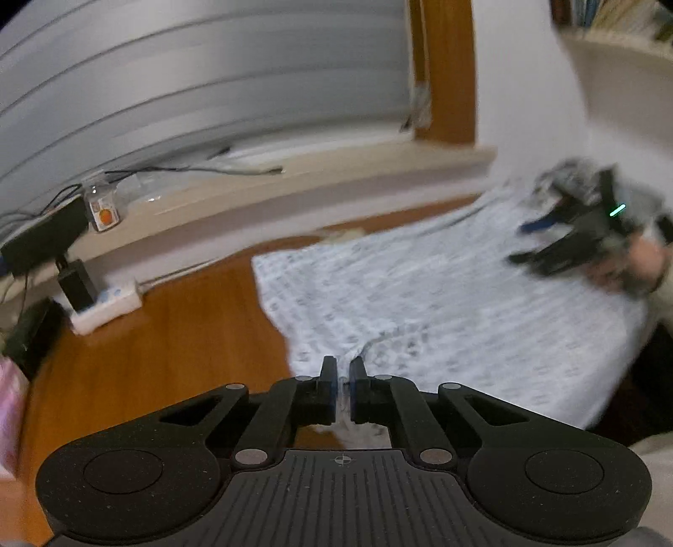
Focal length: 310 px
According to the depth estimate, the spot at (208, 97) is sixteen inches from the camera.
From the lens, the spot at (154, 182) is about sixteen inches away.
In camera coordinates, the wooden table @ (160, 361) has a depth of twelve inches.
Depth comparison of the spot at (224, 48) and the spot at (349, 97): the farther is the spot at (349, 97).
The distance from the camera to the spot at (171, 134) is sixteen inches.
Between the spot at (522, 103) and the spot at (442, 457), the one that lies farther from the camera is the spot at (522, 103).
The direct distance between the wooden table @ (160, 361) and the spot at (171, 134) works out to fourteen inches.
